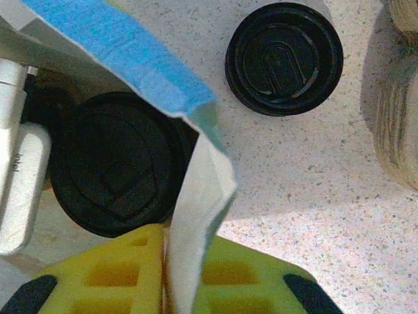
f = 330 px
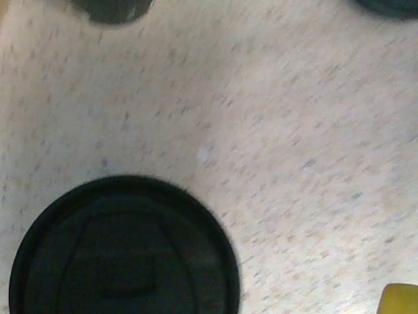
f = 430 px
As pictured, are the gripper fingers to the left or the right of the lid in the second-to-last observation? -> left
